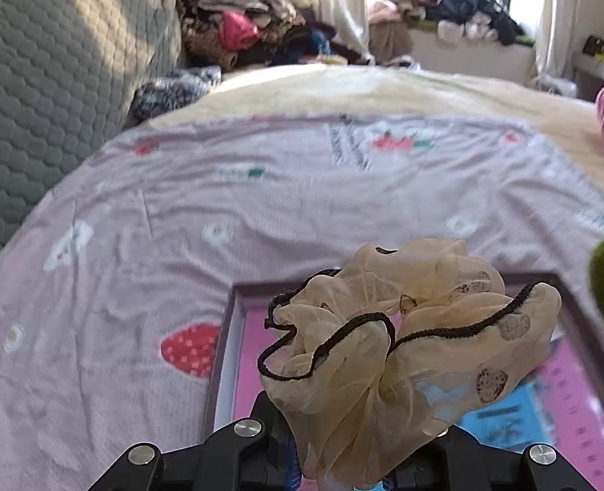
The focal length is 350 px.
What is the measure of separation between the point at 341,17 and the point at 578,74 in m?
2.04

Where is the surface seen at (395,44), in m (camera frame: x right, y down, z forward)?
(0.615, -1.447, 2.160)

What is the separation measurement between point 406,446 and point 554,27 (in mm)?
3038

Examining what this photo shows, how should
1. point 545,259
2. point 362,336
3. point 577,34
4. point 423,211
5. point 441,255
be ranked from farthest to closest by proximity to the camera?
1. point 577,34
2. point 423,211
3. point 545,259
4. point 441,255
5. point 362,336

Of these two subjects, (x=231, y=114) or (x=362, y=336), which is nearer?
(x=362, y=336)

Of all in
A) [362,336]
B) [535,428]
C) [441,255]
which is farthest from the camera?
[535,428]

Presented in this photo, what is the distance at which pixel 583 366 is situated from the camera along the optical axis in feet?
0.71

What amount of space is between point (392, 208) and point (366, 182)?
70 millimetres

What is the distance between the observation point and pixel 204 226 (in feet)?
1.31

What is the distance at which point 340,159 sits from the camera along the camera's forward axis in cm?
52.6

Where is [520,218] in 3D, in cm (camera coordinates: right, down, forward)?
(26.9, -3.8, 37.8)

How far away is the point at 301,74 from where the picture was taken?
1.23 meters

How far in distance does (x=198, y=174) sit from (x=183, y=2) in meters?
1.48

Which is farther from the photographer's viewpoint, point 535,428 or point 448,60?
point 448,60

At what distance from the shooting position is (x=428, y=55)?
2233mm

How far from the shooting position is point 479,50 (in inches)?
84.61

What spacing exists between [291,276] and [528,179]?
403 mm

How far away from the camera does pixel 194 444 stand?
0.700ft

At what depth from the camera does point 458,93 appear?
98.6 centimetres

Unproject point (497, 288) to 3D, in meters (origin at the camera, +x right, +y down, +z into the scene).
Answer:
(0.056, 0.012, 0.089)

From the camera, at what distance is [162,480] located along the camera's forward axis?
6.3cm

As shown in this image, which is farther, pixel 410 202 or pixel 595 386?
pixel 410 202

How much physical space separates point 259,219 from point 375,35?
2262mm
